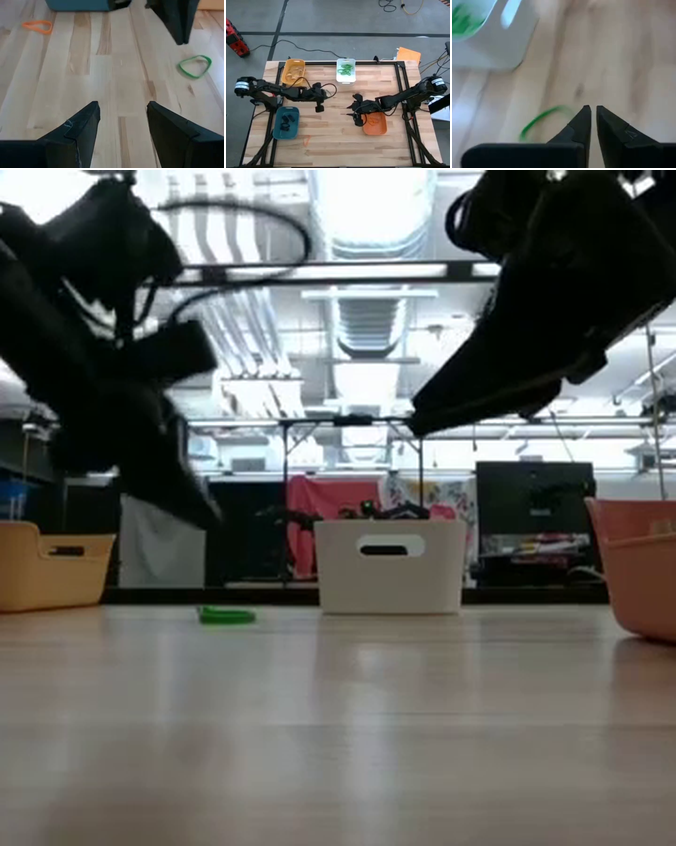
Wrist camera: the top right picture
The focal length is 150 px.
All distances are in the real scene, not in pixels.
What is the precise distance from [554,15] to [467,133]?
218 millimetres

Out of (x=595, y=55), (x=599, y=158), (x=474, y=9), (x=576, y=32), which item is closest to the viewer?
(x=599, y=158)

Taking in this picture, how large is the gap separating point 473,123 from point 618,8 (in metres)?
0.27

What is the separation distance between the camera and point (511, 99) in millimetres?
211

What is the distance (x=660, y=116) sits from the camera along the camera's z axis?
0.500ft

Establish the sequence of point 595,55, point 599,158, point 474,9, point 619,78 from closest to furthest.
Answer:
1. point 599,158
2. point 619,78
3. point 595,55
4. point 474,9

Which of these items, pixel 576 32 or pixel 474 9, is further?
pixel 474 9

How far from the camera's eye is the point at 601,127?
0.08m

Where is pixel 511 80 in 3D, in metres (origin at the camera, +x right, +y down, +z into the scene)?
(-0.075, -0.004, 0.225)

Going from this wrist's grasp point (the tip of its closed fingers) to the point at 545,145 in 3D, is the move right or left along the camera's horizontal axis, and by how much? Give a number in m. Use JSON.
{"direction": "left", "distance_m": 0.026}

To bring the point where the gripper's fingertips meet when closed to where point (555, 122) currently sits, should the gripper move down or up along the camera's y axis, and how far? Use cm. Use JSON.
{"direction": "down", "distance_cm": 2.6}

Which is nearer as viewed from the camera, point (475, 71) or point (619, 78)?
point (619, 78)

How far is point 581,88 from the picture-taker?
0.19m

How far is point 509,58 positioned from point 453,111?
112 millimetres

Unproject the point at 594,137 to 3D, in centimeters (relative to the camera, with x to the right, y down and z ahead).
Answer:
(3.3, 5.9, 16.3)

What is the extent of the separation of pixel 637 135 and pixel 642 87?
0.13 m

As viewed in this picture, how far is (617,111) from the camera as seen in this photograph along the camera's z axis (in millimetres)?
167

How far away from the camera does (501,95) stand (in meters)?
0.22

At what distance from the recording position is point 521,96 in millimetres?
209

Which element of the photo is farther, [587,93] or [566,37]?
[566,37]

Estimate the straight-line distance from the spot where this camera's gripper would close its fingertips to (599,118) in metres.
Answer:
0.02

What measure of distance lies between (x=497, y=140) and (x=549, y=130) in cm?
6.7

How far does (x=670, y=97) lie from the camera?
0.515ft

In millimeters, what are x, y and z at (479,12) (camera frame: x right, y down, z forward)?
(-153, -131, 292)

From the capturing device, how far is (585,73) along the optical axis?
0.649 ft

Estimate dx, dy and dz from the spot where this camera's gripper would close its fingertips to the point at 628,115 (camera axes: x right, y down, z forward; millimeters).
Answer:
(51, 15, 54)

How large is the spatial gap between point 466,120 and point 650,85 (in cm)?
24.3
